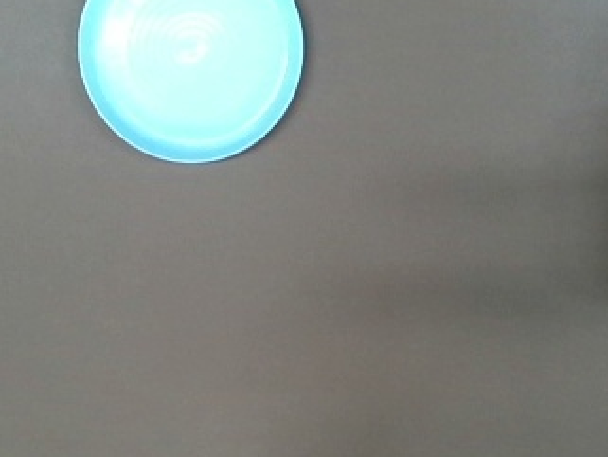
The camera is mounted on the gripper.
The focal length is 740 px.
1. Depth estimate for the blue plate at <192, 48>, please. (in millimeters) Return JSON.
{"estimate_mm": 605}
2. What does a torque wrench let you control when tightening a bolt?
It lets you control how much twisting force is applied to the bolt.
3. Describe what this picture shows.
A light blue round plate, partly cut off by the top edge, sits on a plain grey-brown surface.
4. From the camera, how far is the spot at <518, 456> (millimeters)? Return JSON.
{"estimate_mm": 688}
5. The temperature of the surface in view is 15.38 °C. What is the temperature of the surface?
15.38 °C
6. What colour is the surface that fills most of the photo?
Grey-brown
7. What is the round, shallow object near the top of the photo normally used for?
It is normally used for holding or serving food.
